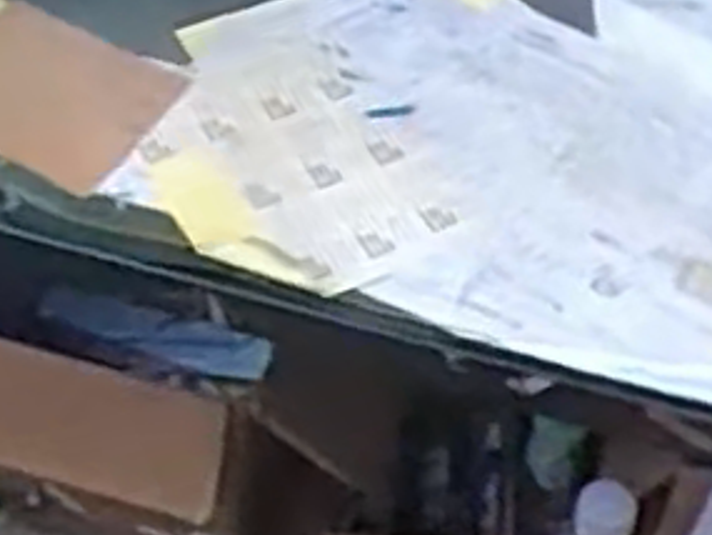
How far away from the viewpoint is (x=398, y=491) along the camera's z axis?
1.211m

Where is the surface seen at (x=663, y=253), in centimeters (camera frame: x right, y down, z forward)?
(17.3, -0.8, 85.4)

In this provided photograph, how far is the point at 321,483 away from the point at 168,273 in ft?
1.121

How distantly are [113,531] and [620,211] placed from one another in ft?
1.715

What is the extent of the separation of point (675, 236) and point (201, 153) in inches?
10.92

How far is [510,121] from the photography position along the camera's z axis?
91.5 centimetres

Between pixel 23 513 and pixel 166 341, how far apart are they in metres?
0.197

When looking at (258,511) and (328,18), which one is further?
(258,511)

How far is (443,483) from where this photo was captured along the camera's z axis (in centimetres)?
122.6

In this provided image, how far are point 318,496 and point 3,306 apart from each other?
0.891 ft

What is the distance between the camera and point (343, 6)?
0.976 meters

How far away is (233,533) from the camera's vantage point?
1183mm

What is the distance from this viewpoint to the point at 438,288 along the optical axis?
0.833 m

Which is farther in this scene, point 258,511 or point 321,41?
point 258,511

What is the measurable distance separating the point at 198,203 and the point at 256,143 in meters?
0.053

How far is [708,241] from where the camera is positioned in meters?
0.861

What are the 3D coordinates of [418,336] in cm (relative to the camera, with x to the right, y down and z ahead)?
(3.4, 3.7, 81.9)

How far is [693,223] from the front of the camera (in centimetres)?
86.7

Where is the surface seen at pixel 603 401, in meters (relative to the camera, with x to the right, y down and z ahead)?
(0.130, 0.070, 0.803)

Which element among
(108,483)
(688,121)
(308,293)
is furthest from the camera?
(108,483)

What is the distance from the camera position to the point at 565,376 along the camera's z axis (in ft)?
2.617

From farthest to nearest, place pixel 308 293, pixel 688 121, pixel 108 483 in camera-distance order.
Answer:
pixel 108 483
pixel 688 121
pixel 308 293
